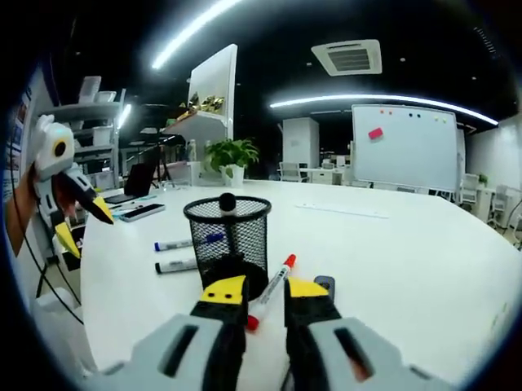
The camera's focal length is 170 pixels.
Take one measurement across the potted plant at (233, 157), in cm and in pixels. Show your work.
True size ≈ 28.4 cm
Edges: (218, 171), (251, 142)
Size in the image = sqrt((251 - 218)^2 + (171 - 142)^2) = 44 px
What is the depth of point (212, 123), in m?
1.293
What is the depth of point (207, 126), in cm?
136.0
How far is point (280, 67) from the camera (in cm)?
253.4
